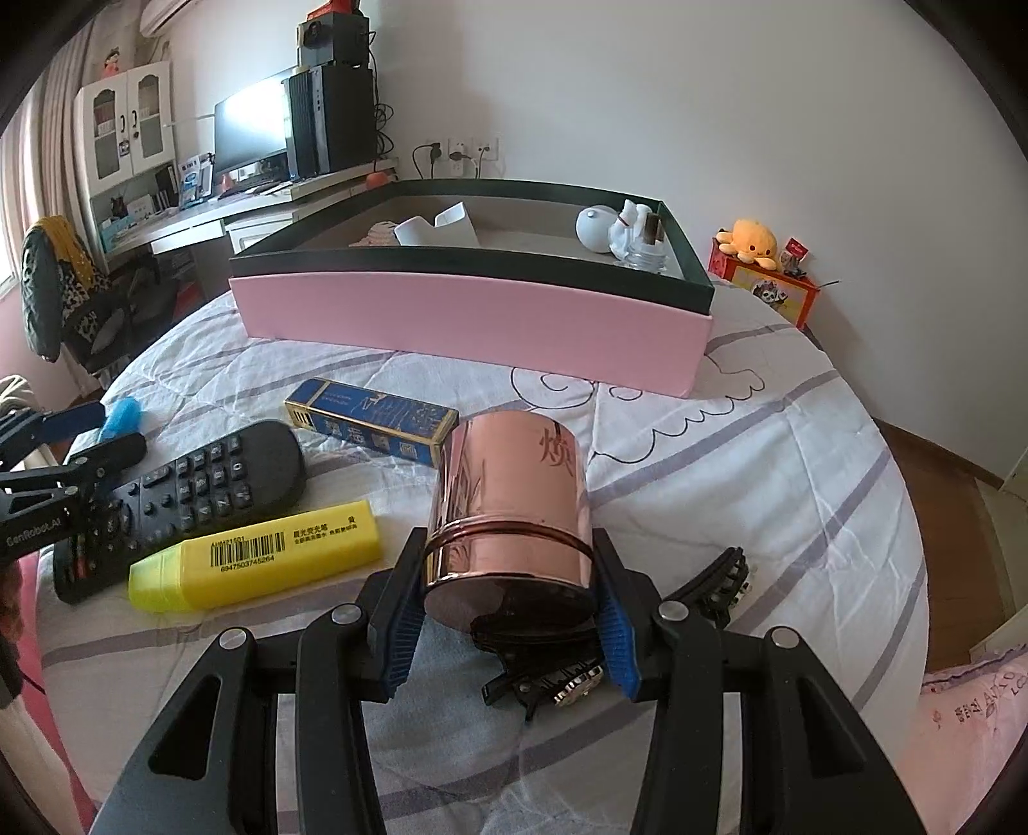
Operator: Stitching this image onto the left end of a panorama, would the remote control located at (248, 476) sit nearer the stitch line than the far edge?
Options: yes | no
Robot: no
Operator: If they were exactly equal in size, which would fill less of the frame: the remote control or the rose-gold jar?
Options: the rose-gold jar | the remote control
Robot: the remote control
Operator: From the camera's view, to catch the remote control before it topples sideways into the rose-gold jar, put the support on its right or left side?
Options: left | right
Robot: right
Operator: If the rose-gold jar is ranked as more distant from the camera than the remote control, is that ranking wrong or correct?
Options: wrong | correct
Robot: wrong
